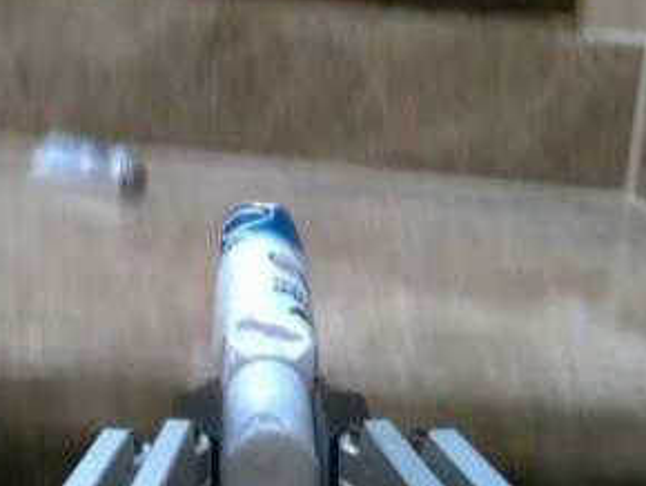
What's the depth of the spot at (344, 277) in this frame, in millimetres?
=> 479 millimetres.
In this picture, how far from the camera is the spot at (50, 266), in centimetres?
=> 43.4 centimetres.
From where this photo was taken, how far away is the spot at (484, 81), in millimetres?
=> 746 millimetres.
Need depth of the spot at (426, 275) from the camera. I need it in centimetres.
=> 50.4 centimetres.
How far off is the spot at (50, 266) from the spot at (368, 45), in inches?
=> 15.4 inches.
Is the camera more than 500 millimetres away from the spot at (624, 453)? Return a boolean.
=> False
